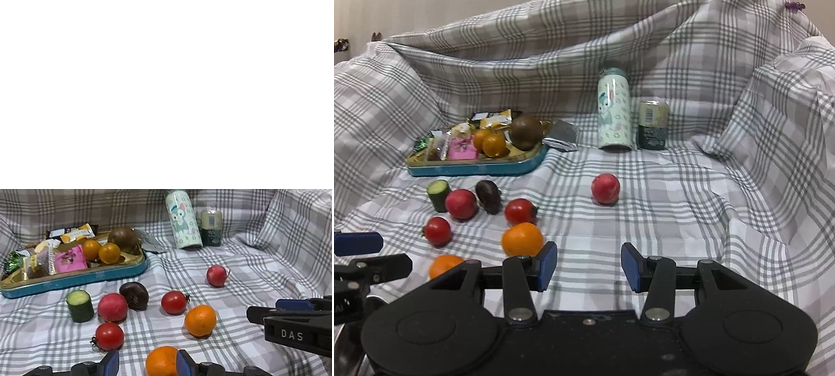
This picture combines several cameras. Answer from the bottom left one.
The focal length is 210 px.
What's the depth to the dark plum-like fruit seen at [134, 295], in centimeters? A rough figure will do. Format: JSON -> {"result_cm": 29}
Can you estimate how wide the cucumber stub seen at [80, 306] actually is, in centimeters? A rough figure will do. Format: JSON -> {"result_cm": 3}
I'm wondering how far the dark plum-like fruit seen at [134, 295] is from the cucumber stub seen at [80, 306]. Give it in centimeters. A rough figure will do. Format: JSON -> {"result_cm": 8}
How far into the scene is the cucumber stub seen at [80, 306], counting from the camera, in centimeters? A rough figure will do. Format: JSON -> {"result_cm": 26}
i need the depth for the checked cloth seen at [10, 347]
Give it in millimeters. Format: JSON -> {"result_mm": 233}
